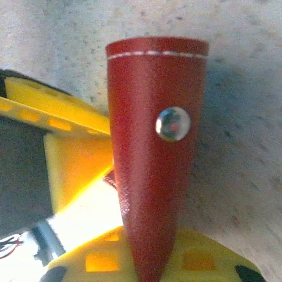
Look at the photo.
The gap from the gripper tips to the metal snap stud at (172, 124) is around 0.057m.
